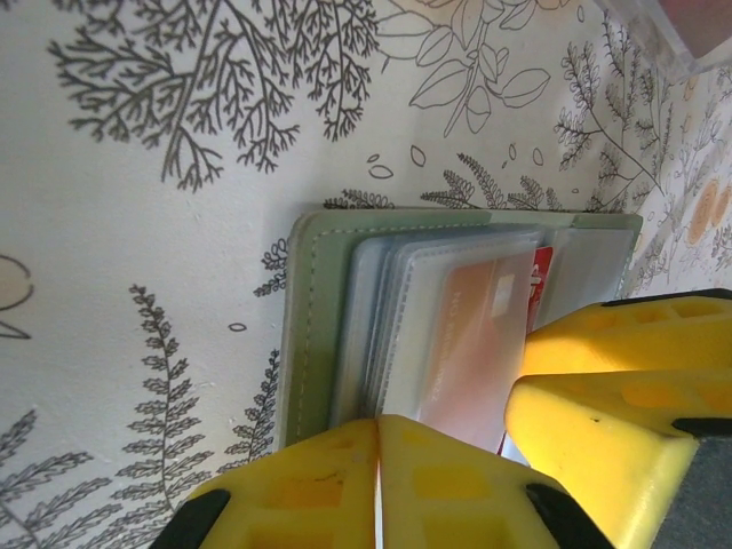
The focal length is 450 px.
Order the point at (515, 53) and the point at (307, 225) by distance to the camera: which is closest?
The point at (307, 225).

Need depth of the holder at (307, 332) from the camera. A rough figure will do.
8 cm.

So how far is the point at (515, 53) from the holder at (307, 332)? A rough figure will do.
8 cm.

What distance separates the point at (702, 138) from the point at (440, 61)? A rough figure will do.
20 cm.

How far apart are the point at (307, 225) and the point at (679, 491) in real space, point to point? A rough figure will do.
8 cm.

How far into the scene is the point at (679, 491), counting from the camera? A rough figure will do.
8 cm.

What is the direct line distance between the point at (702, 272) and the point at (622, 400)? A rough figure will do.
28 cm.

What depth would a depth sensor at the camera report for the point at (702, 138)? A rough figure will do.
21 cm.

